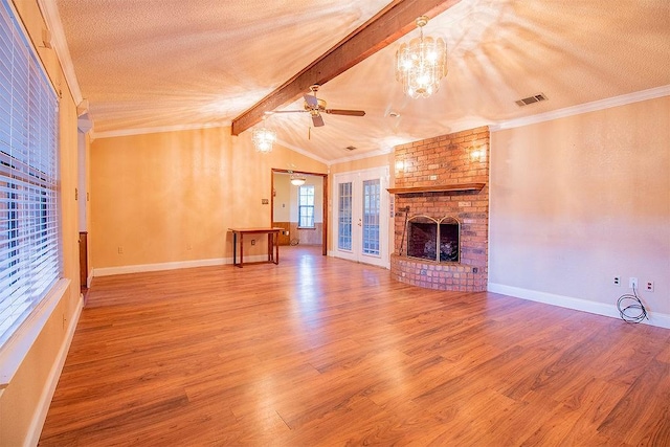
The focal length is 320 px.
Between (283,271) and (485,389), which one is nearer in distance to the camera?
(485,389)

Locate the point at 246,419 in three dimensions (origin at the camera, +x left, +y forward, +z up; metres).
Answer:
(0.50, 1.81, -1.10)

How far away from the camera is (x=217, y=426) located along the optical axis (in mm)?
1739

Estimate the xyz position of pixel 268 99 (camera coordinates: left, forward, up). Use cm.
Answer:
(100, 484, 186)

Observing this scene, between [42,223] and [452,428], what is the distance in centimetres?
272

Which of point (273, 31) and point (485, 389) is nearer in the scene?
point (485, 389)

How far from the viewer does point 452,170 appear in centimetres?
516

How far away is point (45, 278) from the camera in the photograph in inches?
81.6

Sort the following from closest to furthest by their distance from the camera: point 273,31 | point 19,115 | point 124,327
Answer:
1. point 19,115
2. point 273,31
3. point 124,327

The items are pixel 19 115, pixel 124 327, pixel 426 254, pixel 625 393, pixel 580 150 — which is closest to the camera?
pixel 19 115

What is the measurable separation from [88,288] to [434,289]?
5025 mm

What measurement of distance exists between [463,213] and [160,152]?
18.1ft

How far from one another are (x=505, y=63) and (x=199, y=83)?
10.8 ft

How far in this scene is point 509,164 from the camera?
178 inches

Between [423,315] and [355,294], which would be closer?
[423,315]

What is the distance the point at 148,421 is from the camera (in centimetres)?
177

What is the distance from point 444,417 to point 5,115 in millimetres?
2634

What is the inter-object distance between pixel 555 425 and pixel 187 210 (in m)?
6.32

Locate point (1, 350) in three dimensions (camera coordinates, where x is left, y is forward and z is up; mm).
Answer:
(1271, 1223, -483)

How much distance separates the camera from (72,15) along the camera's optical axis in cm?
204

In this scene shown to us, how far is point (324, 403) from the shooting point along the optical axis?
1959mm

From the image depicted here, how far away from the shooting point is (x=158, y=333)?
3029 millimetres

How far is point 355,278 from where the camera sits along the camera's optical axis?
5516 mm
